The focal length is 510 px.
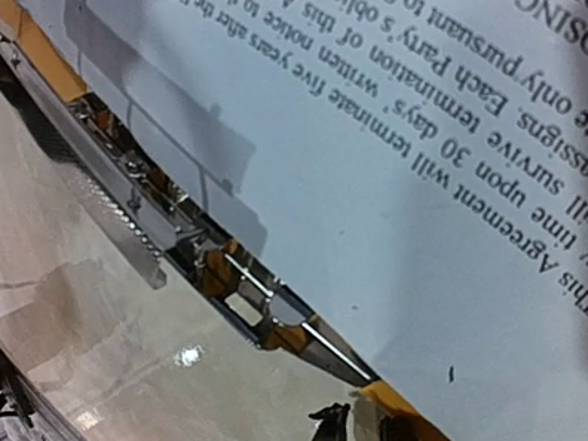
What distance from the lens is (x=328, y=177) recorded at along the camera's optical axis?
0.258ft

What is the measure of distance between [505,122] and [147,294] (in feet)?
0.39

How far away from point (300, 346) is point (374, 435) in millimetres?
25

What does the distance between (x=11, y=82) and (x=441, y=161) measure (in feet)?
0.36

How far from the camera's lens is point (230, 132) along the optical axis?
0.09 meters

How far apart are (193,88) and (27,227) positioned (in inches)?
6.21

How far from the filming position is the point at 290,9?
7.2 centimetres

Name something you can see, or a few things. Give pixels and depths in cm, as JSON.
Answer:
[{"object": "files", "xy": [475, 119], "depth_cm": 6.0}]

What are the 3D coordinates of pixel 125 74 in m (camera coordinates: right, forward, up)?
(-0.037, 0.103, 0.031)

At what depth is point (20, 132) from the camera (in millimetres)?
181

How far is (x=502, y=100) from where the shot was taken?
0.186ft

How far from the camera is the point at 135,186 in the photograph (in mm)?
102

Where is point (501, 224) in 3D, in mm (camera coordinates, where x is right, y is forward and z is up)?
(27, 63, -1)

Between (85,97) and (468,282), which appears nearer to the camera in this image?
(468,282)

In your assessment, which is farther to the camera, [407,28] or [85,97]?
[85,97]

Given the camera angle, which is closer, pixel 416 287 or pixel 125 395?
pixel 416 287

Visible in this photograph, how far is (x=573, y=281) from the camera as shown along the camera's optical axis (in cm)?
5.8

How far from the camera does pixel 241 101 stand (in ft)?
0.28
